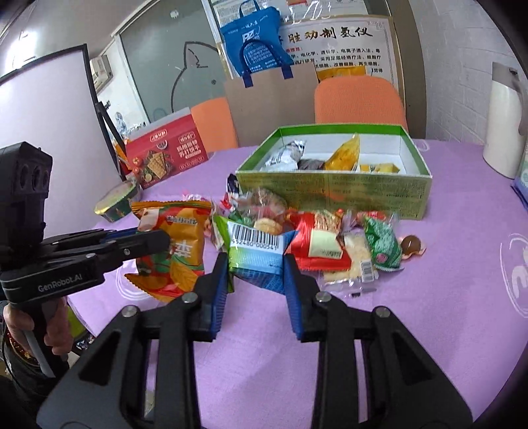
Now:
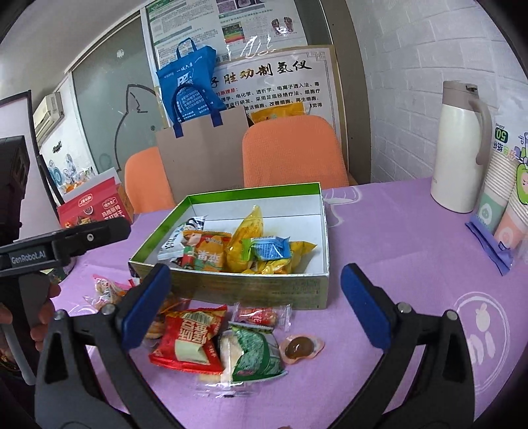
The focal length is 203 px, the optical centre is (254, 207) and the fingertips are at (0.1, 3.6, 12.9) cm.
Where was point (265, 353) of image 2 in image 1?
[394, 238]
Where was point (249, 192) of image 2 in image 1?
[339, 127]
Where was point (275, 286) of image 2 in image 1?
[392, 186]
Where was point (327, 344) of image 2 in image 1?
[428, 246]
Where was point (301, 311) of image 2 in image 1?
[403, 220]
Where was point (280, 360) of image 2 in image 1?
[401, 251]
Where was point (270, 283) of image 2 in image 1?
[389, 183]
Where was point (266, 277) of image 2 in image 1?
[387, 176]
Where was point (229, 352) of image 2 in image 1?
[354, 248]
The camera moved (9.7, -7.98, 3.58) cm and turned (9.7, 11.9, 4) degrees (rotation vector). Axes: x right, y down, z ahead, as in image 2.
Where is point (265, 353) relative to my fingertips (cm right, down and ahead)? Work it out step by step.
In image 1: (394, 238)
Lens distortion: too large to triangulate
Depth ≈ 15.0 cm
Right of the camera ≈ 0.9 cm
Down from the camera ≈ 13.2 cm
Offset = (right, down, depth) − fingertips = (0.9, 13.2, 15.0) − (0.1, 3.6, 12.9) = (0.8, 9.6, 2.1) cm
Would the fingertips close on that exact spot? no
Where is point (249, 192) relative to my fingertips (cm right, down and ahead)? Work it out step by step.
In image 1: (339, 127)
Lens distortion: too large to triangulate
Depth ≈ 38.7 cm
Right of the camera = (x − centre x) × depth ÷ focal length = (249 − 254) × 38.7 ÷ 203 = -1.0 cm
Down from the camera = (y − centre y) × depth ÷ focal length = (192 − 207) × 38.7 ÷ 203 = -2.9 cm
Offset = (right, down, depth) − fingertips = (-1.0, -2.9, 38.7) − (0.1, 3.6, 12.9) = (-1.1, -6.5, 25.8) cm
Would the fingertips close on that exact spot? no
